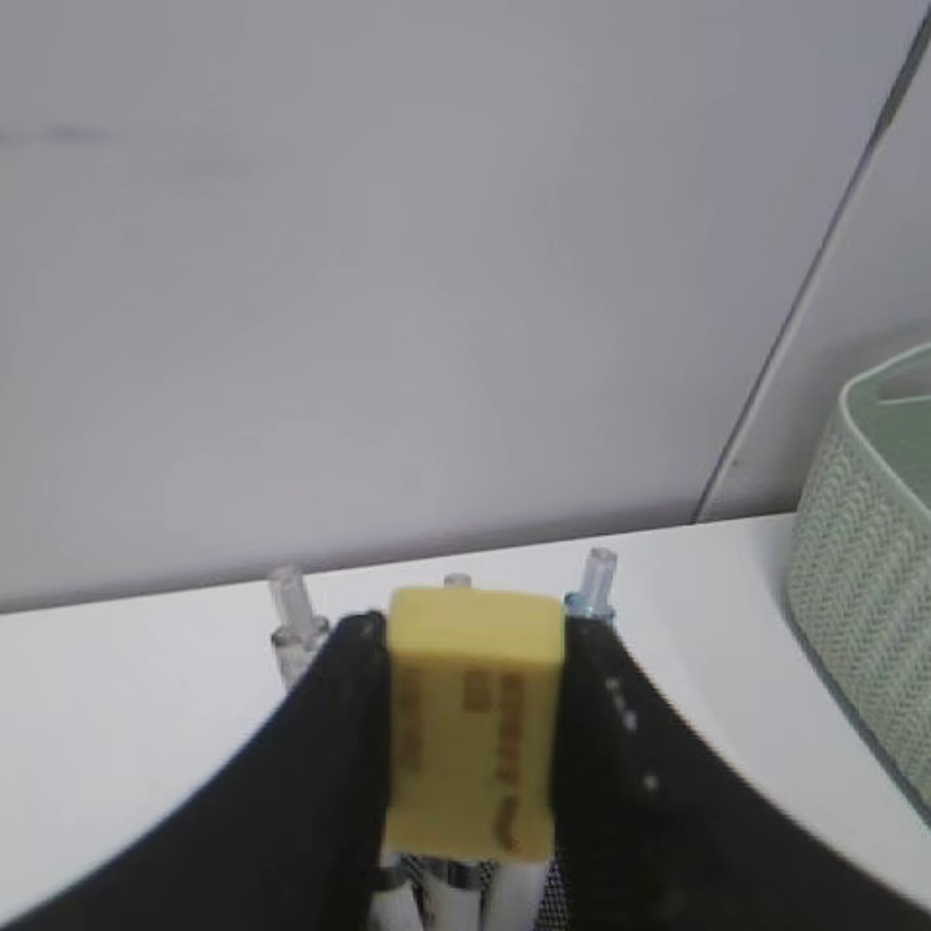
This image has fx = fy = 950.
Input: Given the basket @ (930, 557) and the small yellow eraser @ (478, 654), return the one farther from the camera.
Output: the basket
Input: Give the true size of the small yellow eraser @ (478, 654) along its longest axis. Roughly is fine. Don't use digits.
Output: three centimetres
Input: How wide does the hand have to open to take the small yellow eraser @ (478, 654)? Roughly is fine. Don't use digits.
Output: two centimetres
